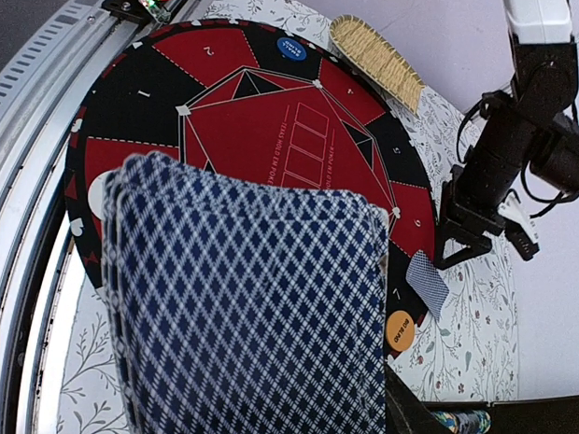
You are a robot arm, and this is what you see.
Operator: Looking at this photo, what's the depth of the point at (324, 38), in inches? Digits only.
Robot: 19.1
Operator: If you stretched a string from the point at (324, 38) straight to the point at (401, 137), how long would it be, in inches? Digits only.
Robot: 8.4
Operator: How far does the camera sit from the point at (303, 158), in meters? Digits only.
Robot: 0.356
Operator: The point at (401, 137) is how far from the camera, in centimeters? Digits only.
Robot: 47.8
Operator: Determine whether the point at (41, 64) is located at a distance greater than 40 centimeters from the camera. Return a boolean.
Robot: false
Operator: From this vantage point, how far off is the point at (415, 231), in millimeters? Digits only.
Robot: 411
